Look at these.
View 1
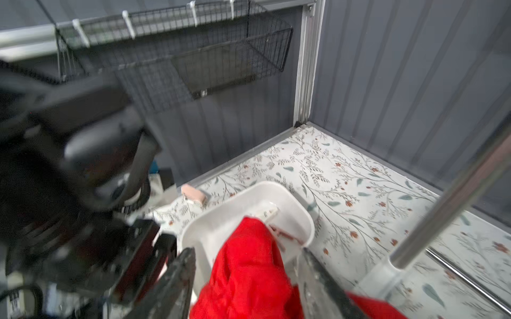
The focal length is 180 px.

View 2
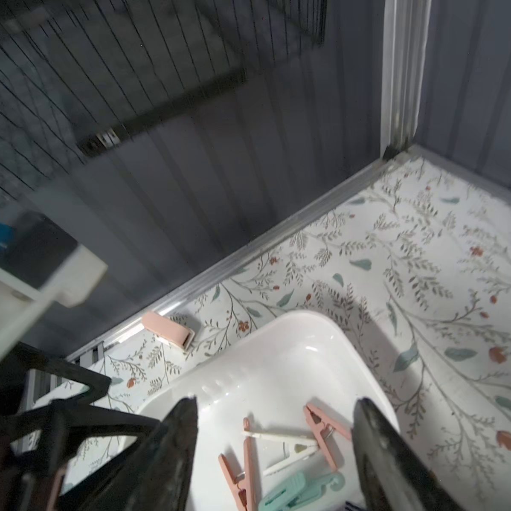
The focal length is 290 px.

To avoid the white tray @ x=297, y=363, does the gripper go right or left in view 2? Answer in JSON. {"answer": "left"}
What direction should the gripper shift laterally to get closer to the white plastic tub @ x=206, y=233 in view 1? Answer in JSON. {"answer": "left"}
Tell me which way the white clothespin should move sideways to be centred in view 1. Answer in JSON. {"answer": "right"}
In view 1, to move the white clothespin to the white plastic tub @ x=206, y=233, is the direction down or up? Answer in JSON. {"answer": "down"}
